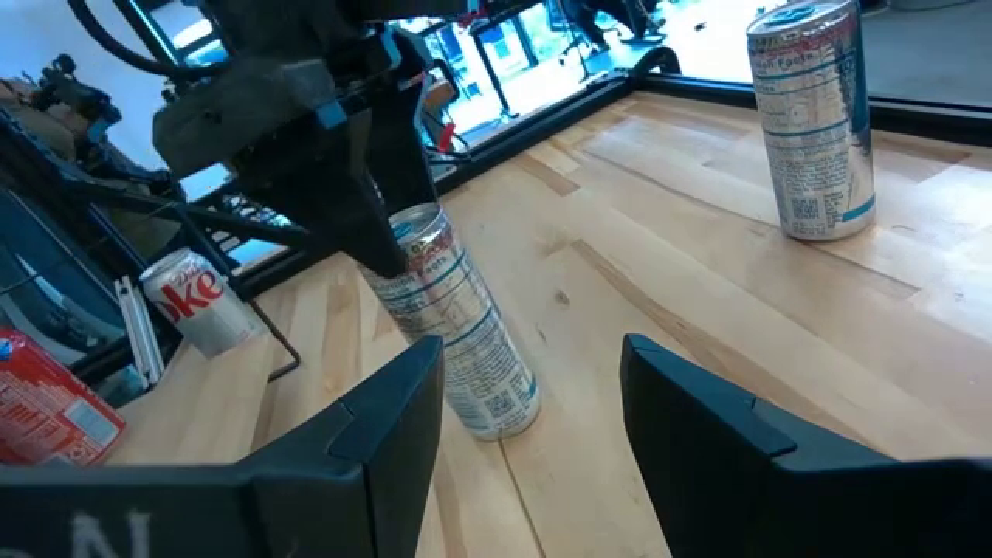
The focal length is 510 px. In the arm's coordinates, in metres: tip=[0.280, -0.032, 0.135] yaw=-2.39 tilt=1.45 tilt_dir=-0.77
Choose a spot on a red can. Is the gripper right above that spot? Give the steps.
Red can: pixel (59, 423)
Where the gripper would land: below the picture
Error right in the picture ≈ -0.380 m
Error up in the picture ≈ 0.182 m
Picture right, in the arm's axes = (cos(yaw), sin(yaw)) = (cos(-2.39), sin(-2.39)) = (-0.731, -0.683)
Picture up, in the arm's axes = (-sin(yaw), cos(yaw)) = (0.683, -0.731)
Move = error right · picture right + error up · picture up = -0.380 · (-0.731, -0.683) + 0.182 · (0.683, -0.731) = (0.402, 0.126) m
Goal = tip + move = (0.280, -0.032) + (0.402, 0.126) = (0.682, 0.094) m
Length of the move = √(0.402² + 0.126²) = 0.421 m
Lined up (within 0.02 m)? 0.421 ≥ 0.02, so no
